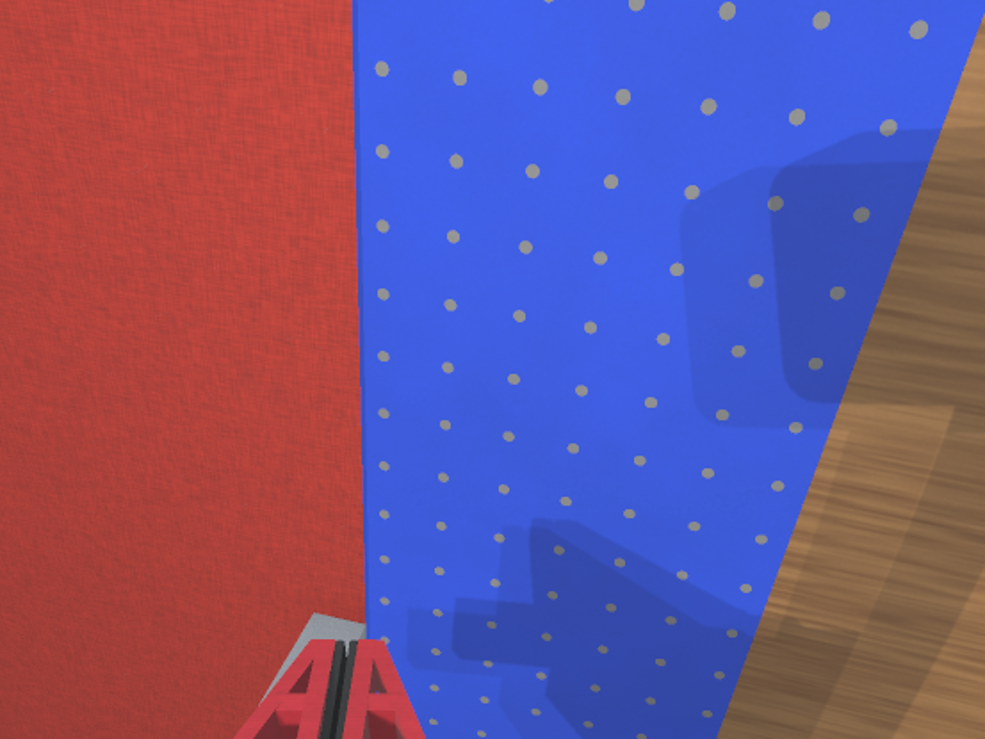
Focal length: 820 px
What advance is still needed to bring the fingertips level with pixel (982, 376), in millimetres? 55 mm in the pointing direction.
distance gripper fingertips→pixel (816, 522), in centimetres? My estimate: 11.5 cm.
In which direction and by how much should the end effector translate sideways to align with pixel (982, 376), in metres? 0.120 m right, approximately.
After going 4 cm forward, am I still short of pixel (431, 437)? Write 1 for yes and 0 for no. 1
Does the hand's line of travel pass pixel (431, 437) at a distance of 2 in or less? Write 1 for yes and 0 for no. 1
